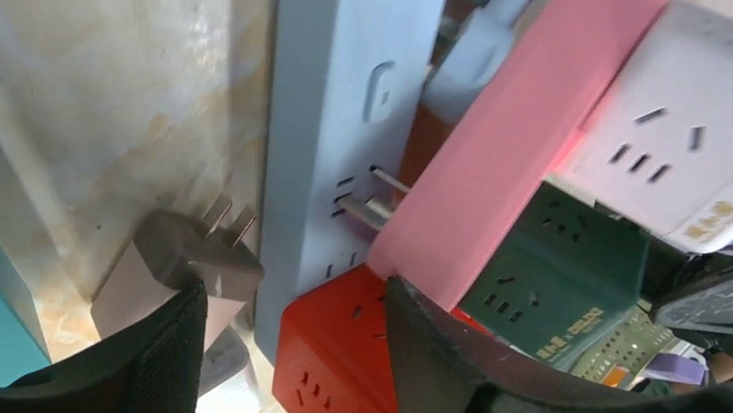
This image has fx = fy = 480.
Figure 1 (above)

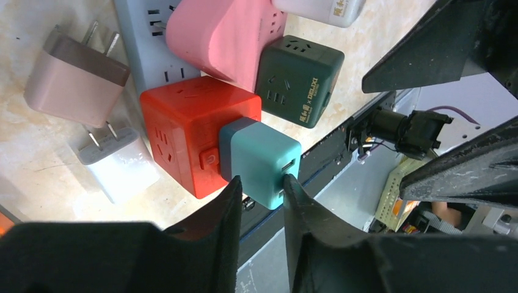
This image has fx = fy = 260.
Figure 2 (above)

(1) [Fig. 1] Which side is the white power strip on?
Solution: Right
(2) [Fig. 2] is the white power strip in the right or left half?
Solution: Left
